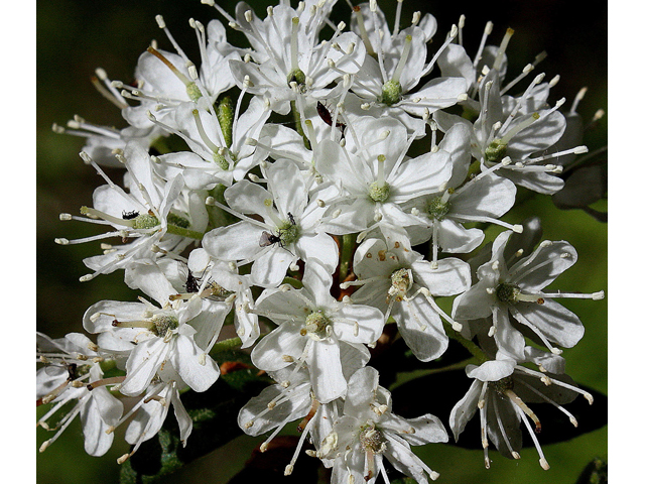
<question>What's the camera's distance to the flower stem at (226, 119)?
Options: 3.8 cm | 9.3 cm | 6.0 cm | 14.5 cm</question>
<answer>9.3 cm</answer>
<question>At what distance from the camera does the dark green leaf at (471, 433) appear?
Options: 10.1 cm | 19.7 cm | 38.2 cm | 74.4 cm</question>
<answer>10.1 cm</answer>
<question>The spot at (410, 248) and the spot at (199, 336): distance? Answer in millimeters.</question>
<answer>21 mm</answer>
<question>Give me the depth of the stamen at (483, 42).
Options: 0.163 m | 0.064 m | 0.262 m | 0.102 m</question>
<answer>0.102 m</answer>
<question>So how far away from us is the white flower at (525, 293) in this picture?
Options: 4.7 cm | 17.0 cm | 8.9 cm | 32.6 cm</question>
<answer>8.9 cm</answer>
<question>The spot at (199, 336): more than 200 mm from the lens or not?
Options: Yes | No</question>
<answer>No</answer>
